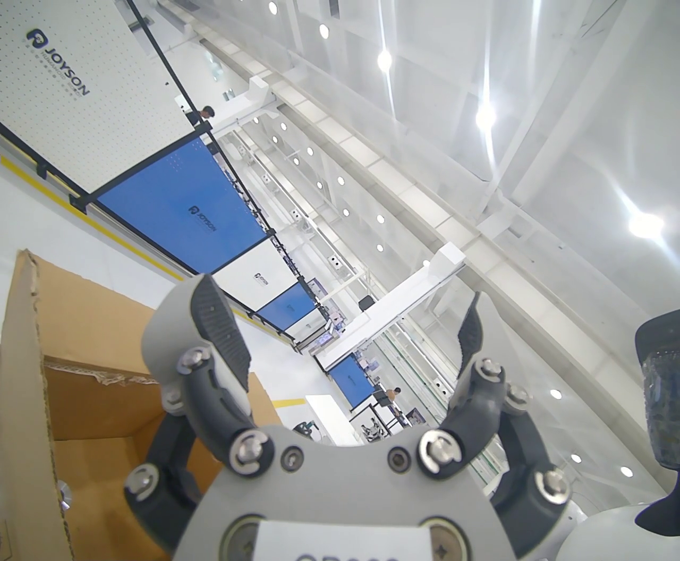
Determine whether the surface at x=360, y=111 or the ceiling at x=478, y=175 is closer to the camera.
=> The ceiling at x=478, y=175
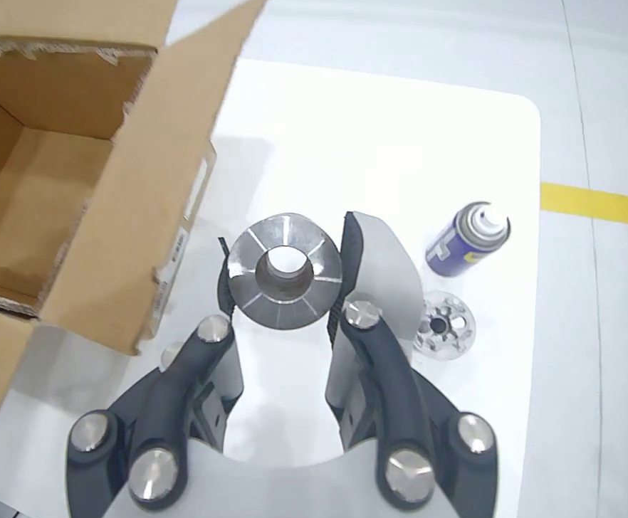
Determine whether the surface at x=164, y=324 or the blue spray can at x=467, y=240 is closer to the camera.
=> The blue spray can at x=467, y=240
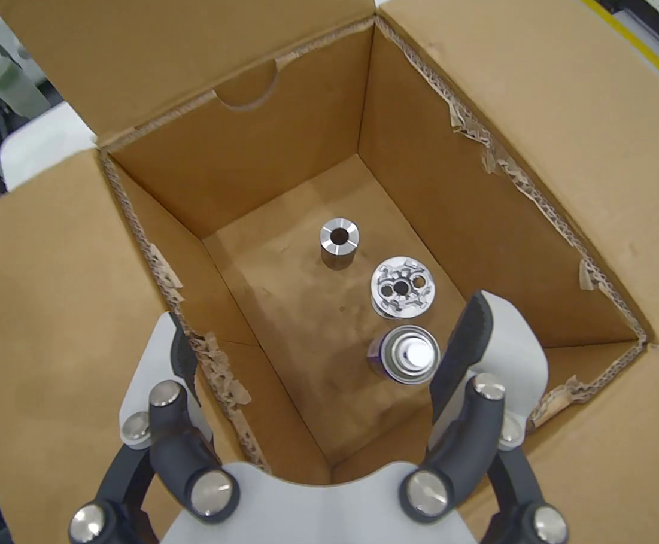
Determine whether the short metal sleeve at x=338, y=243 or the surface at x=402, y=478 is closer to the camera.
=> The surface at x=402, y=478
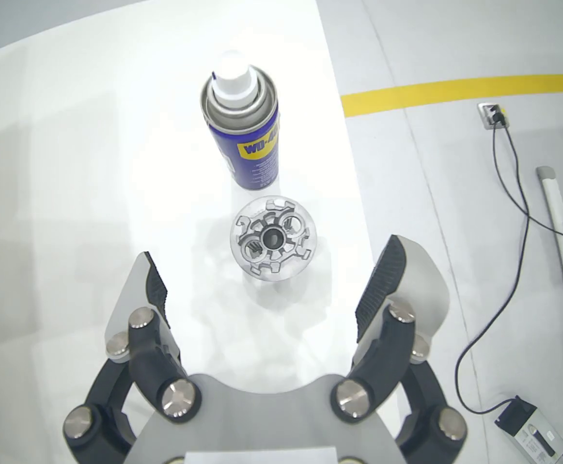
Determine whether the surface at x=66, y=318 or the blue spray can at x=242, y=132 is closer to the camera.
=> The blue spray can at x=242, y=132
